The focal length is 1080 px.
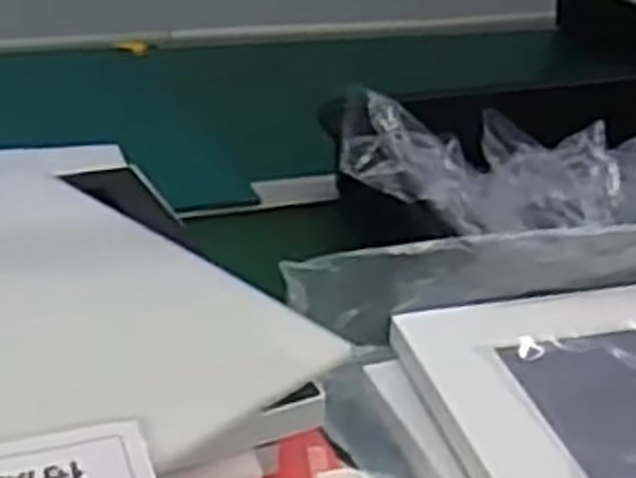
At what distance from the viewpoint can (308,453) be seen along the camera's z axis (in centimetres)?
59.5

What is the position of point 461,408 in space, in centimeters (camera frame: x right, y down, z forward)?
(7.9, 9.3, 59.3)

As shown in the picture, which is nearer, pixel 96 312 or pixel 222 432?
pixel 222 432

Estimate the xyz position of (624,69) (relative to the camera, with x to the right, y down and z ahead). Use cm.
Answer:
(38.1, -21.1, 132.4)

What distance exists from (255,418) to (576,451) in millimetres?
172

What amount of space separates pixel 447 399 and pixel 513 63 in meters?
0.951

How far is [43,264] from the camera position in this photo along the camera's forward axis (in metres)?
0.641

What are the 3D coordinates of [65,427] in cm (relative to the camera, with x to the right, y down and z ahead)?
(-11.5, 8.6, 50.4)

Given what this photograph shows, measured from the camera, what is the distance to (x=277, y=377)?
1.797ft

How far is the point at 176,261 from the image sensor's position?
64.8cm

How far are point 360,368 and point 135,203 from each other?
18.9 centimetres

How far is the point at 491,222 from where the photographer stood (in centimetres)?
78.0

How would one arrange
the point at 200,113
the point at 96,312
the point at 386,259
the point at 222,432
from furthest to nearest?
the point at 200,113 → the point at 386,259 → the point at 96,312 → the point at 222,432

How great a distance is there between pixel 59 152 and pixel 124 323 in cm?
22.9

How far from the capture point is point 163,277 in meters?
0.632

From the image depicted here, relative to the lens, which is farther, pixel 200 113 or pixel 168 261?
pixel 200 113

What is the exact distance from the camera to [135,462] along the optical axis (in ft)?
1.603

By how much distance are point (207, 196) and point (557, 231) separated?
0.881 metres

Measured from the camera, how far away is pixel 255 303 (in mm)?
616

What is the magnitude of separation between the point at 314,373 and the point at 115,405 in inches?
3.99

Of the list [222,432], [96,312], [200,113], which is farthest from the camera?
[200,113]

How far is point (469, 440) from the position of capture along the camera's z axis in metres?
0.573
